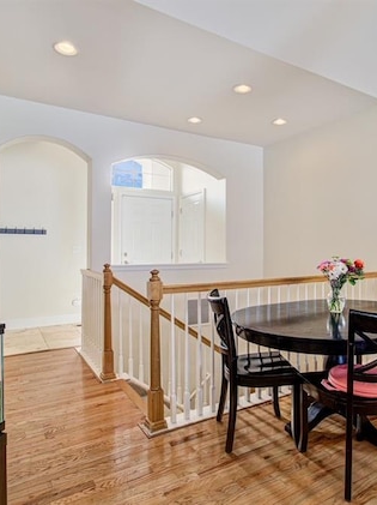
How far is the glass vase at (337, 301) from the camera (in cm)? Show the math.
Opposite edges: (336, 288), (336, 314)
Real size ~ 19.0 cm
Apparent size = 314 - 288 = 26 px
Focal length ~ 350 px
Distance from the camera = focal length * real size / apparent size = 350 * 19.0 / 26 = 255.8 cm
